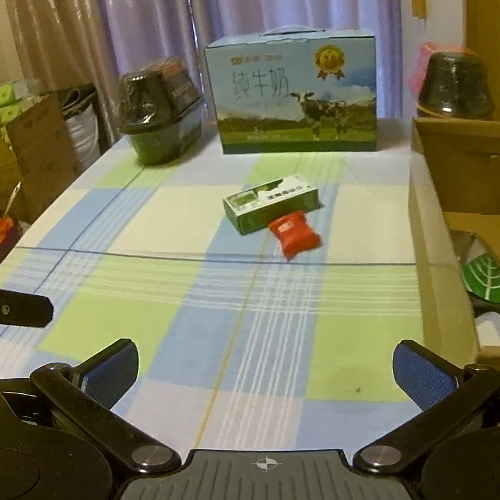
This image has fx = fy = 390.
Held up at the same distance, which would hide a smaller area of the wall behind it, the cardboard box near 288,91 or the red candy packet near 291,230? the red candy packet
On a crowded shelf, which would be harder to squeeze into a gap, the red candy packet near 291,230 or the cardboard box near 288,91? the cardboard box
